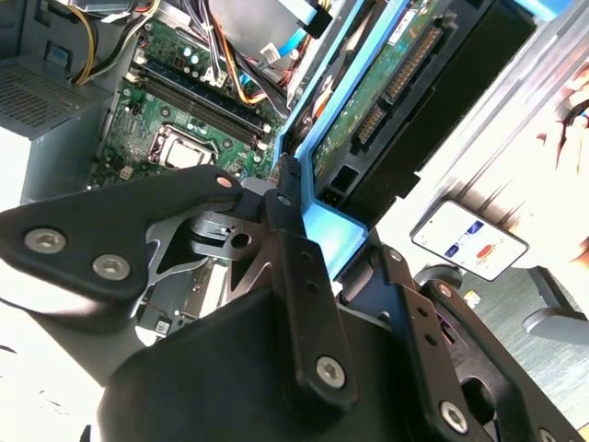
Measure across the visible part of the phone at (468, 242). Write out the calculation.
Actual span ~ 7.5 cm
Edge pixels: (456, 264), (482, 219)
Span in the image = sqrt((482 - 456)**2 + (264 - 219)**2) = 52 px
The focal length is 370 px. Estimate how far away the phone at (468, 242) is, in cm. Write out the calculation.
Depth = focal length * actual span / span in the image = 370 * 7.5 / 52 = 53.4 cm
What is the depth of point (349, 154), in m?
0.118
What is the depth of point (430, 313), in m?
0.093
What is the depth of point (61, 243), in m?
0.066
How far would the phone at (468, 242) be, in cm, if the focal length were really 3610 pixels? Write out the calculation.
Depth = focal length * actual span / span in the image = 3610 * 7.5 / 52 = 520.7 cm
